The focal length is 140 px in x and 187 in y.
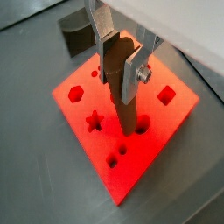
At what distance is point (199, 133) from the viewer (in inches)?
11.88

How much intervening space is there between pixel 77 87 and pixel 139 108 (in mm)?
146

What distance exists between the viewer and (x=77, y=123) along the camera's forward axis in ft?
0.917

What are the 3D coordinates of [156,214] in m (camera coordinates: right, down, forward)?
(0.087, 0.143, 0.253)

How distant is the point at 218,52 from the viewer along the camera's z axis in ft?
0.190

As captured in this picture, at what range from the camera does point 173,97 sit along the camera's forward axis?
297 mm

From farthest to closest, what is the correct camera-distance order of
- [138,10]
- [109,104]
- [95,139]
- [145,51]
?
1. [109,104]
2. [95,139]
3. [145,51]
4. [138,10]

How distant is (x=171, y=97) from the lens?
0.301m

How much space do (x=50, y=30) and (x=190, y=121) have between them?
1.596 ft

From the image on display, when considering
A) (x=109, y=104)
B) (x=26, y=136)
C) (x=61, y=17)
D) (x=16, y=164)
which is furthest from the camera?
(x=61, y=17)

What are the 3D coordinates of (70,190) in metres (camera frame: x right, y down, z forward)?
(-0.081, 0.120, 0.282)

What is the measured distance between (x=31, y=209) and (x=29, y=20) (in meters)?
0.491

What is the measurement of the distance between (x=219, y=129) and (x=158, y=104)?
0.491 feet

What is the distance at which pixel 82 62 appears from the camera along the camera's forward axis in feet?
1.340

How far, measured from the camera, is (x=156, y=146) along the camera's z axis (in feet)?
0.820

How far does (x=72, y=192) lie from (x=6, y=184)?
0.149 metres

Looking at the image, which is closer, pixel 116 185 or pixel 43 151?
pixel 116 185

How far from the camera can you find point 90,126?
0.945ft

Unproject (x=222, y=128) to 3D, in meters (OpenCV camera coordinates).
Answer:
(0.252, 0.025, 0.301)

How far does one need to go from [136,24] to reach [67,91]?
0.952 ft

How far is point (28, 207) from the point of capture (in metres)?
0.276

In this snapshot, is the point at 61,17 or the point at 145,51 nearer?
the point at 145,51

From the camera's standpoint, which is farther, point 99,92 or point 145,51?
point 99,92
